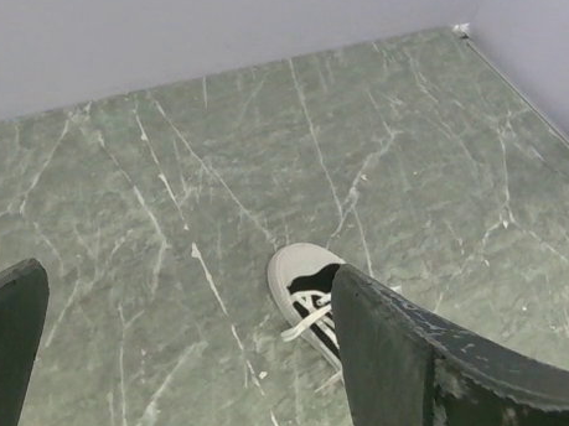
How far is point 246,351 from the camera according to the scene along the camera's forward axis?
58.0 cm

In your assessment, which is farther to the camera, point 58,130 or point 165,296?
point 58,130

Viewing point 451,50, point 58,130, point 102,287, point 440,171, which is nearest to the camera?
point 102,287

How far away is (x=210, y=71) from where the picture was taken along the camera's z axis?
0.81 m

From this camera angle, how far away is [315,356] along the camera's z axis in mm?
594

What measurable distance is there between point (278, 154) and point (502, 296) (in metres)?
0.33

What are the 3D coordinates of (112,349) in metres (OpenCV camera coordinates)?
(-0.183, 0.145, 0.549)

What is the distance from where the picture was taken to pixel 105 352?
21.48 inches

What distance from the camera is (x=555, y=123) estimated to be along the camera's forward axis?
947mm

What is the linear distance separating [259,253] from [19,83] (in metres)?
0.39

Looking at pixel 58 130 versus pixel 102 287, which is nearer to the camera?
pixel 102 287

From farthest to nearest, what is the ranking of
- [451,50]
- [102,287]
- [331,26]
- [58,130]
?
[451,50], [331,26], [58,130], [102,287]

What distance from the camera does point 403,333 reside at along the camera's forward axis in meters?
0.10

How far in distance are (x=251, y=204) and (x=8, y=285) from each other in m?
0.58

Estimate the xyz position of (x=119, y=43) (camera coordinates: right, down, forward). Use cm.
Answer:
(-22.3, -22.9, 69.5)

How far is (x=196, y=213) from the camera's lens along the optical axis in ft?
2.19

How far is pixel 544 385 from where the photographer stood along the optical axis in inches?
2.84

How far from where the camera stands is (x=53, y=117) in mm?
709

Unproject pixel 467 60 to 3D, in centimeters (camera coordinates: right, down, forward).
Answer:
(30.8, -26.1, 95.5)

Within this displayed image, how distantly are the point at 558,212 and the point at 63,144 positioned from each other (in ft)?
2.24

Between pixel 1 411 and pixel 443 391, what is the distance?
9.0cm

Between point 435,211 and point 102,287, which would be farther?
point 435,211

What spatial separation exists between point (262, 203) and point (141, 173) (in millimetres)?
162
